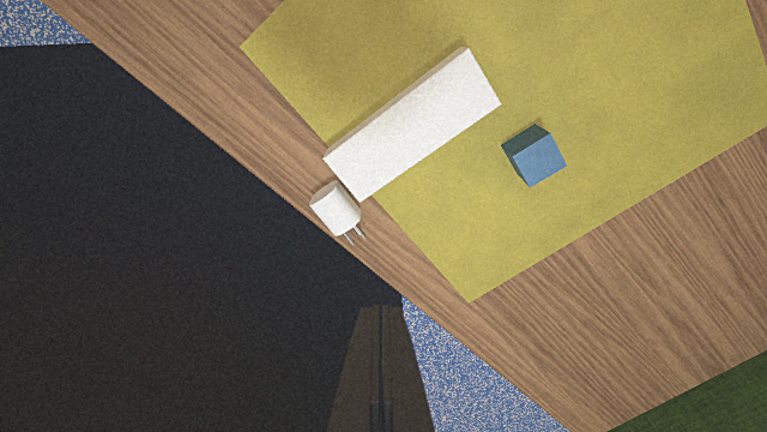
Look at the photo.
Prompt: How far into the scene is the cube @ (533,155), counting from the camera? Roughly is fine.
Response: 30 cm

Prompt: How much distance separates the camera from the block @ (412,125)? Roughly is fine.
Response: 29 cm

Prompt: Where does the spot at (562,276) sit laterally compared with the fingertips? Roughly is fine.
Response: 19 cm right

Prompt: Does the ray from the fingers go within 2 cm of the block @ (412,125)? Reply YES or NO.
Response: NO

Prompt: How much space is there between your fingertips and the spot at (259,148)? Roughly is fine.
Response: 25 cm

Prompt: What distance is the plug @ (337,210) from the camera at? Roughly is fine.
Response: 32 cm

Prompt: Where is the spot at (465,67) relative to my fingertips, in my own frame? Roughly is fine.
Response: 6 cm right / 7 cm up / 19 cm forward

